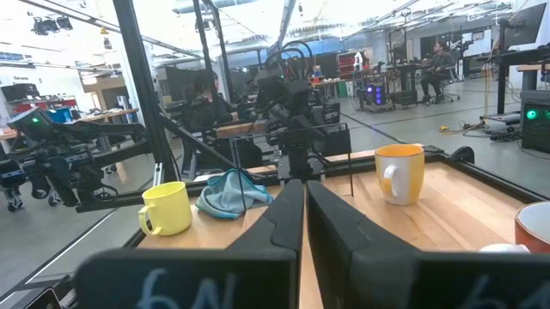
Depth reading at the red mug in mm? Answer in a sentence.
I'd say 253 mm.

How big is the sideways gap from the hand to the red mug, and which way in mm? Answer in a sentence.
I'd say 226 mm right.

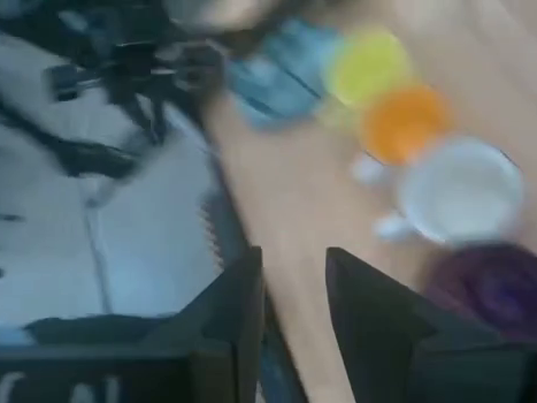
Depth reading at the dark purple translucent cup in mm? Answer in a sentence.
I'd say 301 mm.

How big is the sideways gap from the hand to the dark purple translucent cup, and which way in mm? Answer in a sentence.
I'd say 178 mm right.

